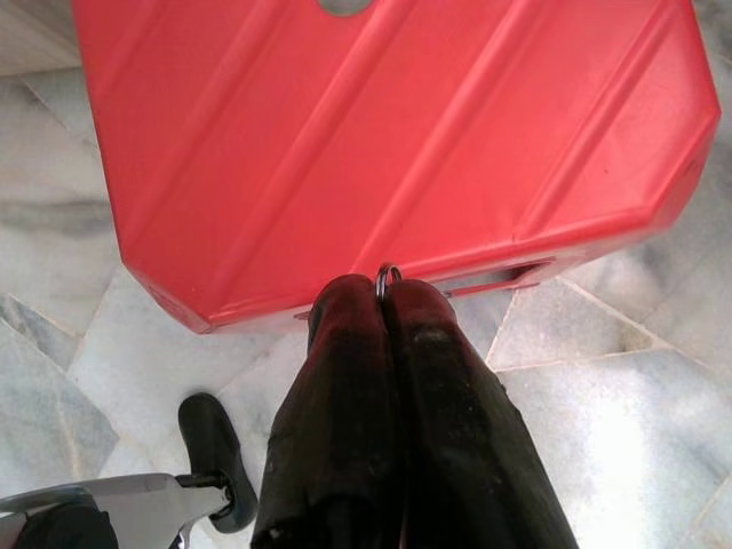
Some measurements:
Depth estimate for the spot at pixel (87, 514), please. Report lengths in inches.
13.8 in
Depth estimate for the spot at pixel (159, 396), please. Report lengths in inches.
26.5 in
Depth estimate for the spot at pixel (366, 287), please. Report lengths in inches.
3.9 in
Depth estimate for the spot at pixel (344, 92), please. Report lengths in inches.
7.8 in
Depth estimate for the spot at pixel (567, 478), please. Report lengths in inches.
23.6 in
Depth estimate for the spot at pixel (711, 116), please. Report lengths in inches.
7.0 in
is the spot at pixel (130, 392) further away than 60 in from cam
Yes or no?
No
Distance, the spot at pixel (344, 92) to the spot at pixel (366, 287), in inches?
5.0 in
